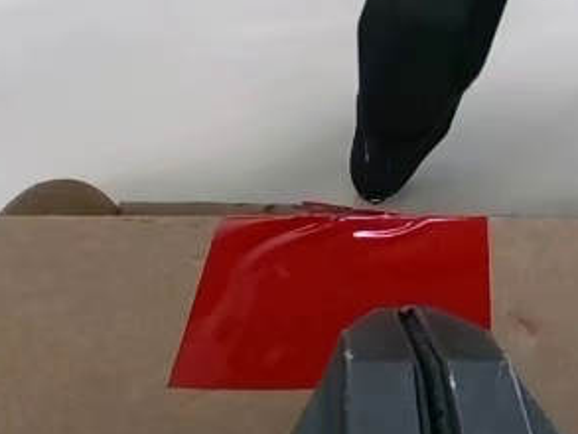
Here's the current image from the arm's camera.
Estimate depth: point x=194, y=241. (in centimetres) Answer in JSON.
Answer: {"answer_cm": 12.7}
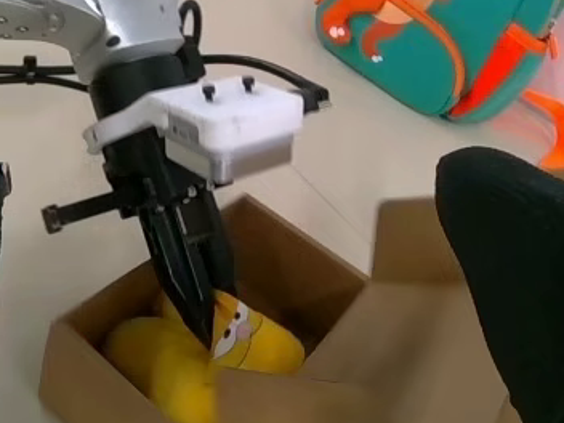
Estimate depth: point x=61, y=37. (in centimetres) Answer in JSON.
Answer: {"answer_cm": 26.5}
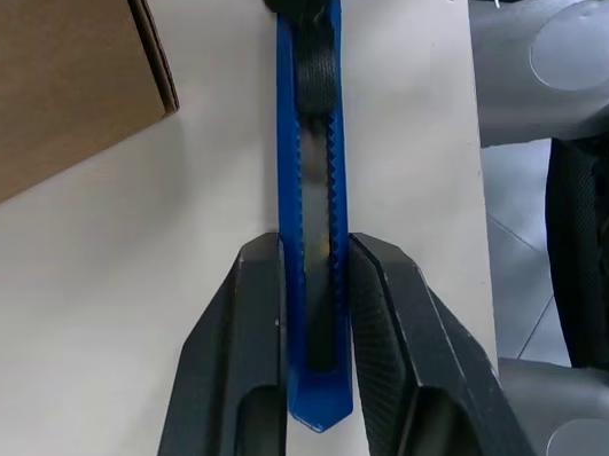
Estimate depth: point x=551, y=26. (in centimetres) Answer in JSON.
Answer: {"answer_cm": 27.4}
